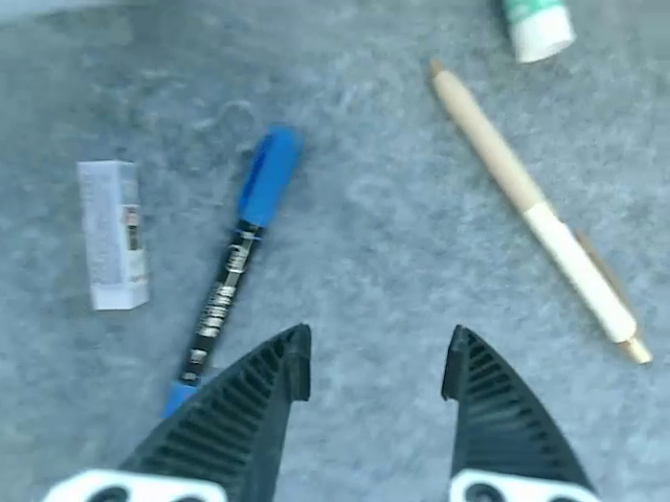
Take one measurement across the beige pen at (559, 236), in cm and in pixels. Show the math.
Physical size ≈ 14.8 cm
Opposite edges: (432, 61), (650, 361)
Size in the image = √((650 - 432)² + (361 - 61)²) = 371 px
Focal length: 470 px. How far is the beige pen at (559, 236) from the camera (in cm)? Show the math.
Distance = focal length · physical size / size in the image = 470 · 14.8 / 371 = 18.7 cm
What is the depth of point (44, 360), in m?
0.213
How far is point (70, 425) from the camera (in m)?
0.215
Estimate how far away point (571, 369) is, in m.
0.198
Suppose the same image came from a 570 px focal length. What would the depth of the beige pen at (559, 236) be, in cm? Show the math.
Distance = focal length · physical size / size in the image = 570 · 14.8 / 371 = 22.7 cm
